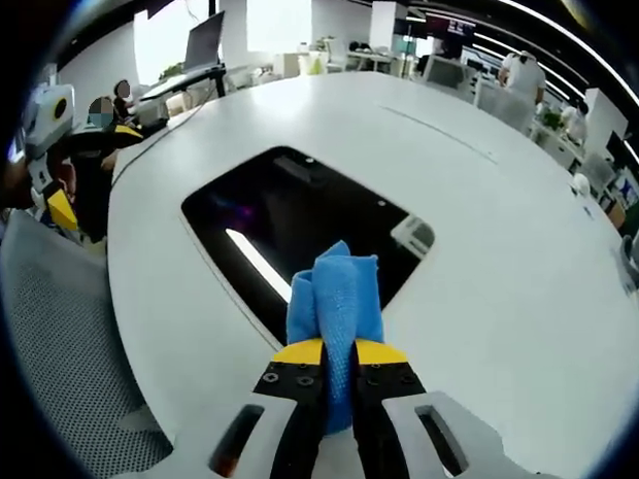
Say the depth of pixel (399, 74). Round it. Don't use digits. two hundred ninety-six centimetres
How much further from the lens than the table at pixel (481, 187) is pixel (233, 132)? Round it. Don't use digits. nine centimetres
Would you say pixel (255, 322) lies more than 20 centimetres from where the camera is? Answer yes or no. no
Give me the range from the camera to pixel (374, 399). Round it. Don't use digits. six centimetres
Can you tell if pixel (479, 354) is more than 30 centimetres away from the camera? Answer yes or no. no
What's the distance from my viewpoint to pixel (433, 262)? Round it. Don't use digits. seventeen centimetres
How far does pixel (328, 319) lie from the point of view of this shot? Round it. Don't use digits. eleven centimetres
